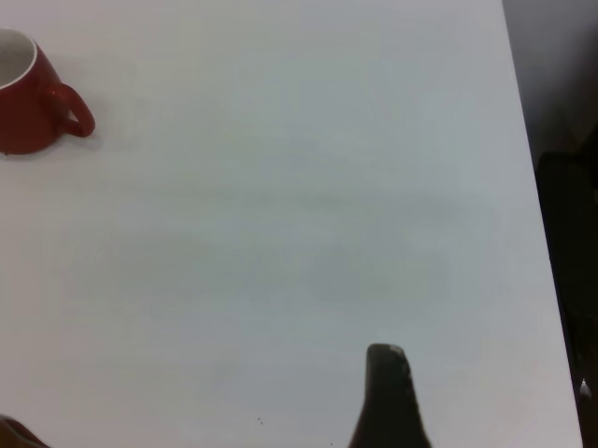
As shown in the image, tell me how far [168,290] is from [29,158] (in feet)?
0.655

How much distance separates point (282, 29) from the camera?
2.115 feet

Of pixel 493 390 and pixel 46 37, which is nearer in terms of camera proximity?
pixel 493 390

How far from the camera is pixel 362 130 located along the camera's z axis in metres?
0.580

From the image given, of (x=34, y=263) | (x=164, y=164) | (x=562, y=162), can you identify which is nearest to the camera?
(x=34, y=263)

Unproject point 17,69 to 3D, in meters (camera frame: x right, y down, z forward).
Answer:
(-0.267, -0.154, 0.554)

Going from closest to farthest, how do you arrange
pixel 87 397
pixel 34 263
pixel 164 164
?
pixel 87 397 → pixel 34 263 → pixel 164 164

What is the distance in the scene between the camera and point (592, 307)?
638 millimetres

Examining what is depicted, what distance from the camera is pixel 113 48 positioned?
62.2 cm

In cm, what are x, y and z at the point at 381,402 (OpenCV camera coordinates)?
(1.5, 3.0, 10.0)

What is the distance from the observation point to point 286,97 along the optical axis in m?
0.597

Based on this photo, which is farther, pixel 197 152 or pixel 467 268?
pixel 197 152

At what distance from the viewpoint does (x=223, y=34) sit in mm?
638

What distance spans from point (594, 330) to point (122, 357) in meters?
0.492

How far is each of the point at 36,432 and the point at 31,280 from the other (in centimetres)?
12.8

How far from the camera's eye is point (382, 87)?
1.995 feet

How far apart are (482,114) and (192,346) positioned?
0.375m

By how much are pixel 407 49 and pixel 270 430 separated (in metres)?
0.431

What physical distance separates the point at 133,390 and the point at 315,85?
35.4 cm

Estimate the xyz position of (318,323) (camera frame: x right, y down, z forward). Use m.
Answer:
(0.021, 0.080, 0.481)

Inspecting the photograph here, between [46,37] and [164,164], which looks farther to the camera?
[46,37]

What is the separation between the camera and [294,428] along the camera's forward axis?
44.0cm

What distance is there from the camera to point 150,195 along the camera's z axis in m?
0.536
